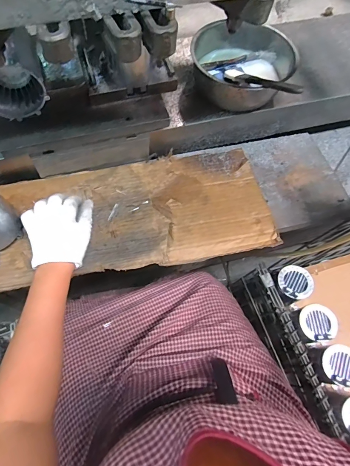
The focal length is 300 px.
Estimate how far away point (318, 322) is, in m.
0.730
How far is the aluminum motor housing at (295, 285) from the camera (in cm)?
77.7
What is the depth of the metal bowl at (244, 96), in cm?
57.8
